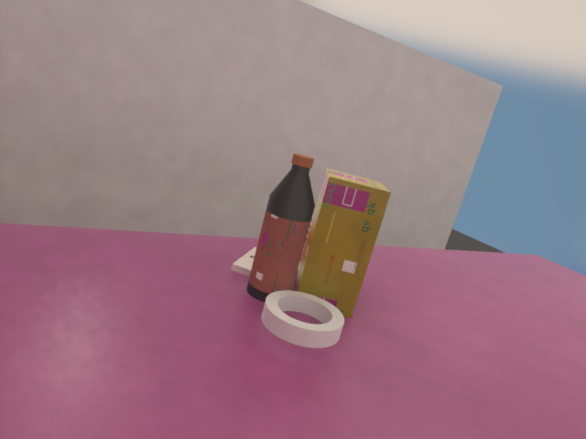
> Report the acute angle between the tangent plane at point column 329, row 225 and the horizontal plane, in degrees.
~90°.
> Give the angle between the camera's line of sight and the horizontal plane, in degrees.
~14°.
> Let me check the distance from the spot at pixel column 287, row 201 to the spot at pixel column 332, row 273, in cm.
~12.9 centimeters.
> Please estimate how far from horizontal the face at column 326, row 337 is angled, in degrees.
~90°.
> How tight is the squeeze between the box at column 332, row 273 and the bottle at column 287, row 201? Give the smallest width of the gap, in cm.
~0.7 centimeters.
